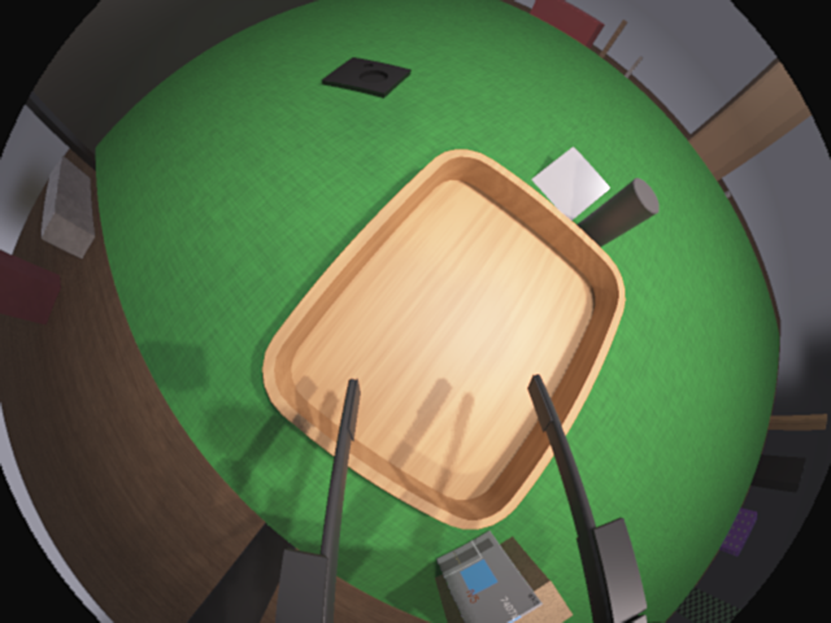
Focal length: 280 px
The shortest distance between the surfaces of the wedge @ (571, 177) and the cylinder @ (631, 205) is 0.6 cm.
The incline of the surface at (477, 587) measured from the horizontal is 75°.
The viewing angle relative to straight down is 12°.
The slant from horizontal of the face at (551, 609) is 0°.
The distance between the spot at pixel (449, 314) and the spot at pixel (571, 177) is 18.5 cm.
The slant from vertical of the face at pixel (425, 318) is 90°.
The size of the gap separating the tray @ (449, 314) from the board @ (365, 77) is 12.6 cm.
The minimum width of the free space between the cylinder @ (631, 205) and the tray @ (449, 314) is 1.2 cm.
